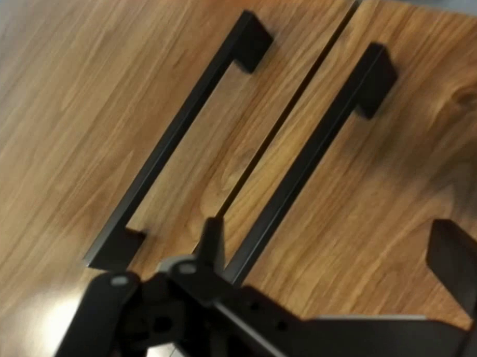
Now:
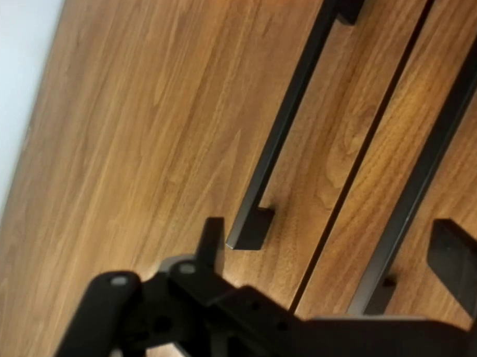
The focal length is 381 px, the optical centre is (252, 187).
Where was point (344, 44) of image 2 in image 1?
[241, 88]
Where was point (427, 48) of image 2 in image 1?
[306, 107]
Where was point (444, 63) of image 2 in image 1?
[316, 122]
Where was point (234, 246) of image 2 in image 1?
[90, 264]
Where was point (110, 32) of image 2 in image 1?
[38, 32]
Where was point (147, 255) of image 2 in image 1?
[11, 263]
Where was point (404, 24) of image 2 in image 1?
[292, 82]
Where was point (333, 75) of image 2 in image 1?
[226, 115]
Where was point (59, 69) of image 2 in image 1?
out of view
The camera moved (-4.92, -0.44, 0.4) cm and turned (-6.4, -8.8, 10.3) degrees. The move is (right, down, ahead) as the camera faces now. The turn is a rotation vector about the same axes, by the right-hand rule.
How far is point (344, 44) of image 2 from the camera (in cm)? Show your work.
In image 1: (241, 88)
Lens distortion: small
Without the rotation = (241, 88) rotated by (6.4, 8.8, -10.3) degrees = (278, 39)
Shift in x = 278 - 344 = -66 px
Pixels from centre = 278 - 252 = 26 px
Depth = (focal length · move right - pixels from centre · move ahead) / shift = (381 · (-4.92) - 26 · 0.4) / (-66) = (-1874.52 - 10.4) / (-66) = -1884.92 / (-66) = 28.6 cm
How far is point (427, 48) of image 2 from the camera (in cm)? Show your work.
In image 1: (306, 107)
Lens distortion: small
Without the rotation = (306, 107) rotated by (6.4, 8.8, -10.3) degrees = (350, 44)
Shift in x = 350 - 427 = -77 px
Pixels from centre = 350 - 252 = 98 px
Depth = (focal length · move right - pixels from centre · move ahead) / shift = (381 · (-4.92) - 98 · 0.4) / (-77) = (-1874.52 - 39.2) / (-77) = -1913.72 / (-77) = 24.9 cm
